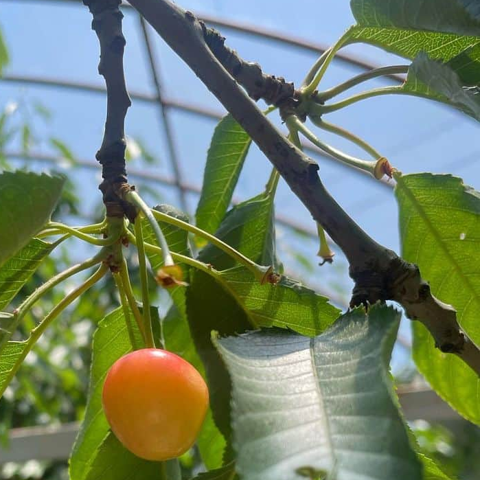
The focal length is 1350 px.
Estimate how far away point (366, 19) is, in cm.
32.6
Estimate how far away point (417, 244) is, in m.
0.338
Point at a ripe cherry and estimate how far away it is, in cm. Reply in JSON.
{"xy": [154, 403], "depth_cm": 27.4}
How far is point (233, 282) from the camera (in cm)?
31.3
